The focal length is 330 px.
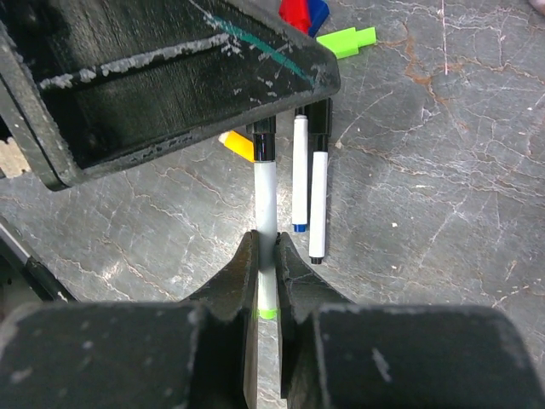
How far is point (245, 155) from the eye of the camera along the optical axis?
0.220 meters

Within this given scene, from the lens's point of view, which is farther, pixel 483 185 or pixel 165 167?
pixel 165 167

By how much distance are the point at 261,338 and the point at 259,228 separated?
81 millimetres

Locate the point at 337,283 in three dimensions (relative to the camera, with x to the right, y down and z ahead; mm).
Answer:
(42, 50, 214)

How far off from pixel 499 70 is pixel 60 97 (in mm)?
209

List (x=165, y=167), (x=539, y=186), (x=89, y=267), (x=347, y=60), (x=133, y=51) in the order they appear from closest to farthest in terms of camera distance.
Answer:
(x=133, y=51) → (x=539, y=186) → (x=347, y=60) → (x=165, y=167) → (x=89, y=267)

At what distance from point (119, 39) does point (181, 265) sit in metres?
0.193

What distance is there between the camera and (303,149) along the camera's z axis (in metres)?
0.210

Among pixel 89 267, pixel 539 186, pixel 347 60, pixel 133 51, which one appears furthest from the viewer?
pixel 89 267

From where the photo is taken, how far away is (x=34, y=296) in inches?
11.67

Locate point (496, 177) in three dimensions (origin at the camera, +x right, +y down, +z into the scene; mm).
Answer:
(124, -15, 183)

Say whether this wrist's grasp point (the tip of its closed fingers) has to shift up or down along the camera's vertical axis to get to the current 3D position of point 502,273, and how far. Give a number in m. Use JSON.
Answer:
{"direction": "down", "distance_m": 0.021}

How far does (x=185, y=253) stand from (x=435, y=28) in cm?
22.1

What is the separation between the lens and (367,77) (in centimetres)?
20.4

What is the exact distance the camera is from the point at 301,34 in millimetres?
96

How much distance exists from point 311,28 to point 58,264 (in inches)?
11.27

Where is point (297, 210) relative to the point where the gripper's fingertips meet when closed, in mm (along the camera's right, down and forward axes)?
(18, -13, 63)

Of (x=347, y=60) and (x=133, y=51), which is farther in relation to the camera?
(x=347, y=60)

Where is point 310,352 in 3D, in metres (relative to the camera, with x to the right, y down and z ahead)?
(0.004, 0.017, 0.039)

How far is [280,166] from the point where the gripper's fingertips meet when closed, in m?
0.087

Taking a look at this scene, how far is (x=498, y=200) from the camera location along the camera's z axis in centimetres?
18.3

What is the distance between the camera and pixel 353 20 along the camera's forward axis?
206 millimetres

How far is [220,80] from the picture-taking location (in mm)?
93

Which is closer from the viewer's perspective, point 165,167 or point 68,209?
point 165,167

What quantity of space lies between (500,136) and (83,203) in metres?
0.309

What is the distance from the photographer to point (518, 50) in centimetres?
17.8

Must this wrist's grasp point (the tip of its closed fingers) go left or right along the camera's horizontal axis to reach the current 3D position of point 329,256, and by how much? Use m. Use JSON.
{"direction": "right", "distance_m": 0.039}
